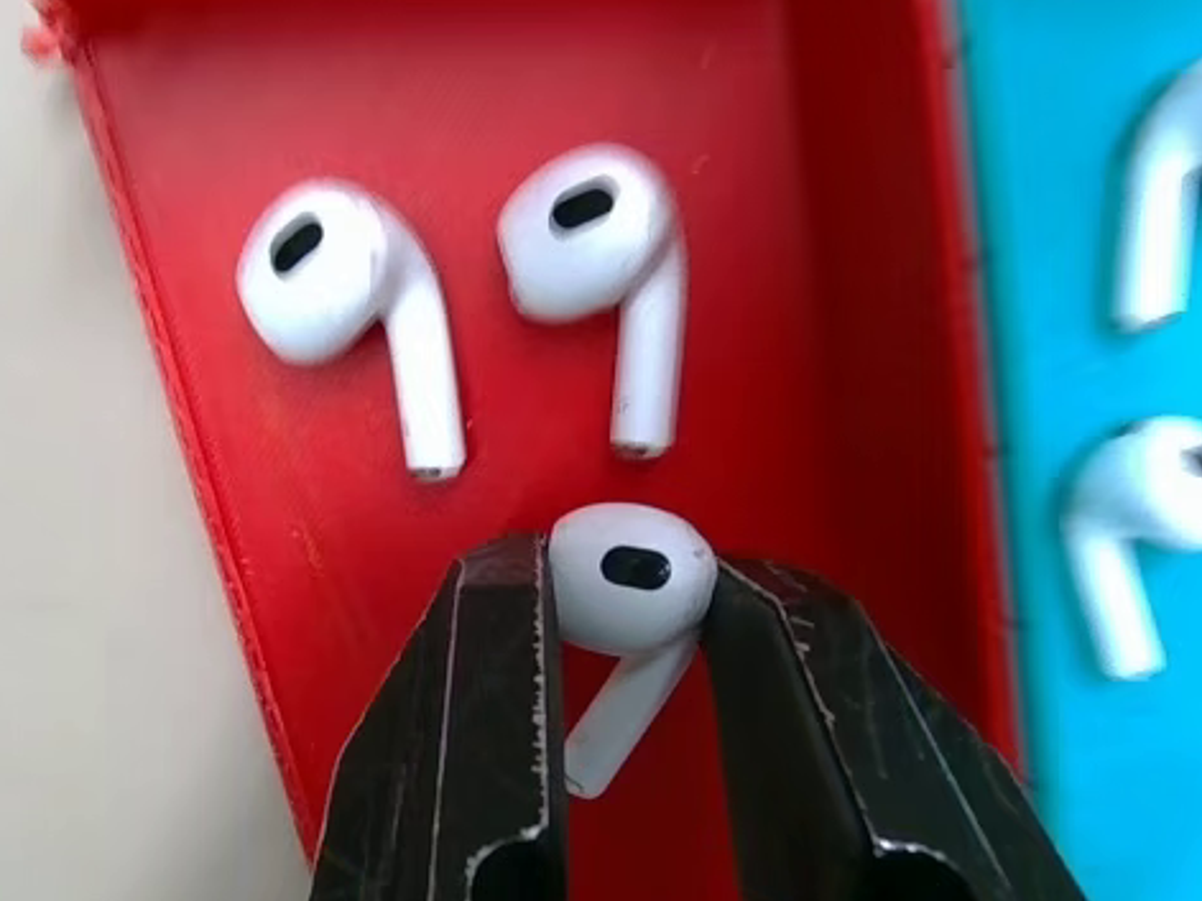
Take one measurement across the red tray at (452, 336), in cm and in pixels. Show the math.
True size ≈ 7.8 cm
Opposite edges: (167, 371), (970, 275)
Size in the image = √((970 − 167)² + (371 − 275)²) = 809 px
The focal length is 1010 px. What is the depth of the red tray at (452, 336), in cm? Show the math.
Distance from the camera = focal length × true size / size in the image = 1010 × 7.8 / 809 = 9.7 cm
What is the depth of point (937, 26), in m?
0.076
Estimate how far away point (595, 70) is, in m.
0.100
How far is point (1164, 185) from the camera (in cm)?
10.7
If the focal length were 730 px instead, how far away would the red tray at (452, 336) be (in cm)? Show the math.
Distance from the camera = focal length × true size / size in the image = 730 × 7.8 / 809 = 7.0 cm
